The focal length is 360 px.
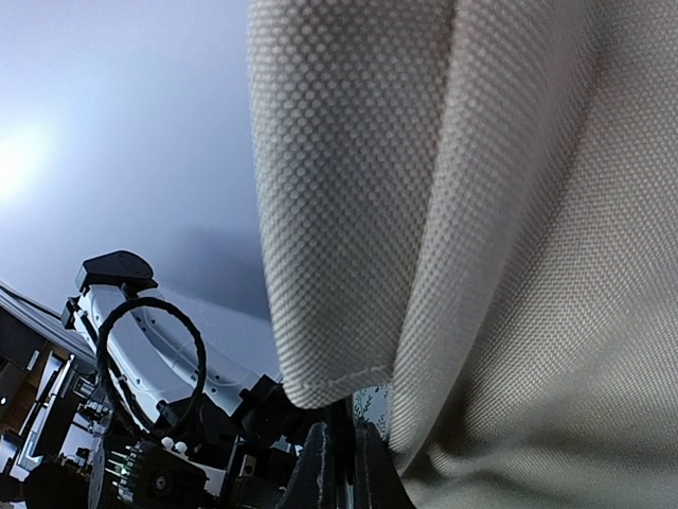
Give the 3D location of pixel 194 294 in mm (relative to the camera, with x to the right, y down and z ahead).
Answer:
(-265, 75, 614)

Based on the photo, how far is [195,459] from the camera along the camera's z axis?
0.250 metres

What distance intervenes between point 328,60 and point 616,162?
0.063 metres

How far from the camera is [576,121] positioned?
59mm

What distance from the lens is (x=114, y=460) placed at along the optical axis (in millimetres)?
131

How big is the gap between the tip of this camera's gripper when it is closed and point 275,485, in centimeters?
13.3

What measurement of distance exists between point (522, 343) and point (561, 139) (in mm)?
49

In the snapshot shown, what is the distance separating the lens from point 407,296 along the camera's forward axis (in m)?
0.067

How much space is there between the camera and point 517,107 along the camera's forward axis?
0.166 feet

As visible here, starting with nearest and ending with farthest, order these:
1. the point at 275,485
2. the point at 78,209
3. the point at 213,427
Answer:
the point at 275,485 → the point at 213,427 → the point at 78,209

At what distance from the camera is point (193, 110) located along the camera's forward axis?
469 millimetres

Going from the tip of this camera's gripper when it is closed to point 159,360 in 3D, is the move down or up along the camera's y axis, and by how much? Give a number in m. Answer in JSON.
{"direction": "down", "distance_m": 0.062}

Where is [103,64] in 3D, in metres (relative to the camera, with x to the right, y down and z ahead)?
(-0.347, -0.274, 0.398)

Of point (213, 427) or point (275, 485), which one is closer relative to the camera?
point (275, 485)

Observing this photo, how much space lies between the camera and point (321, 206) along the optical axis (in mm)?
55

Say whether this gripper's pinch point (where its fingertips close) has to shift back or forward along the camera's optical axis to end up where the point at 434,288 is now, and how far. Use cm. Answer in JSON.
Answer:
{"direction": "back", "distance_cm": 2.9}

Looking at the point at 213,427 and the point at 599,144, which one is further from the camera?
the point at 213,427

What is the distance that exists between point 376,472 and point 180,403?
29.0 cm

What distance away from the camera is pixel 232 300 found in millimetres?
636

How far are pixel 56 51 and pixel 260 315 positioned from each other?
0.581m

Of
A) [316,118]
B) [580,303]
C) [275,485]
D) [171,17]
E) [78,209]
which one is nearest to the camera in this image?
[316,118]

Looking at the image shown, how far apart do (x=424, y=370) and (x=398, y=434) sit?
0.023m

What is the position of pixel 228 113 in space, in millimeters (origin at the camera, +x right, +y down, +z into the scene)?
(-163, -200, 479)

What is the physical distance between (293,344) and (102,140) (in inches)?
22.15

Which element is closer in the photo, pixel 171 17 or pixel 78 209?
pixel 171 17

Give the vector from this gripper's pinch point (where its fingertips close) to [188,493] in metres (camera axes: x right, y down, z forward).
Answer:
(-0.081, 0.073, 0.054)

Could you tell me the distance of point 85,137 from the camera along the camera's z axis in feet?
1.460
